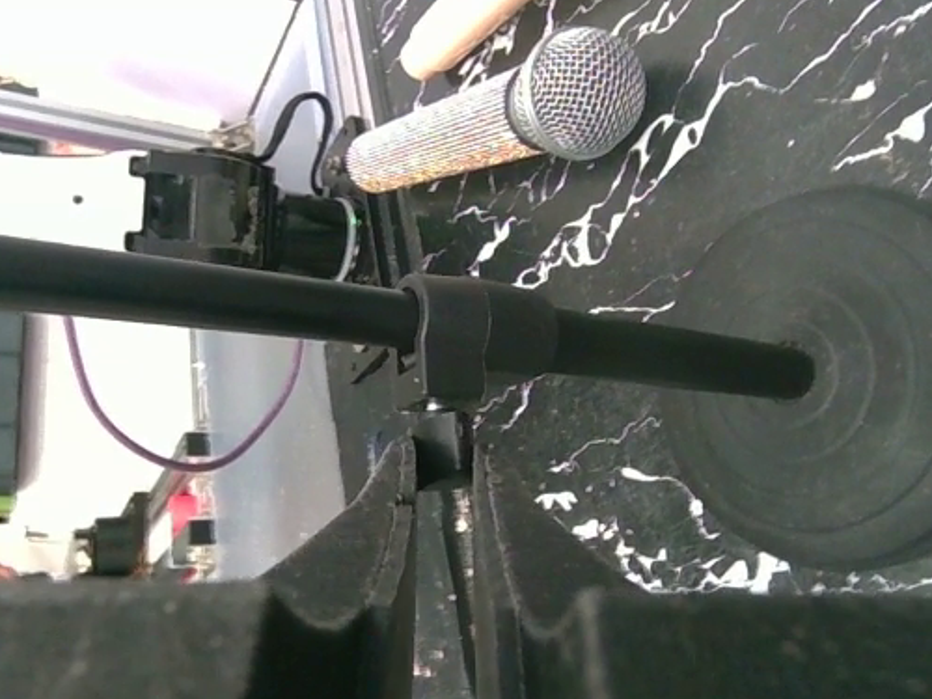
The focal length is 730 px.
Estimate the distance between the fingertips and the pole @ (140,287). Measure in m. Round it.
0.07 metres
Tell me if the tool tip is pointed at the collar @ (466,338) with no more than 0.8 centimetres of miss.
no
